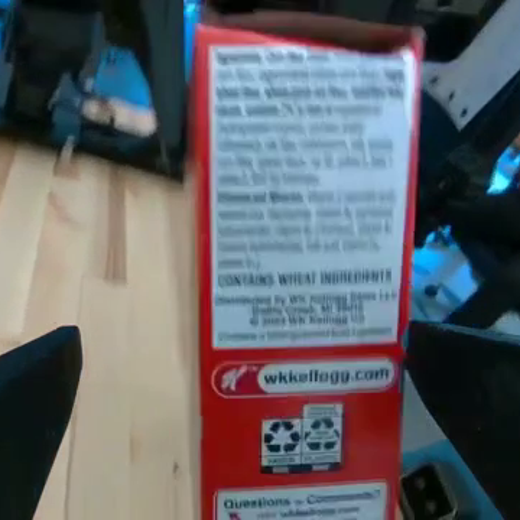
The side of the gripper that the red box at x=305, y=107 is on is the right.
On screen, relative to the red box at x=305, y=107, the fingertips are lower.
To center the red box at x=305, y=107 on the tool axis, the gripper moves 1.4 cm right and 5.3 cm up.
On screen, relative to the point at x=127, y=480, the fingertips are higher.
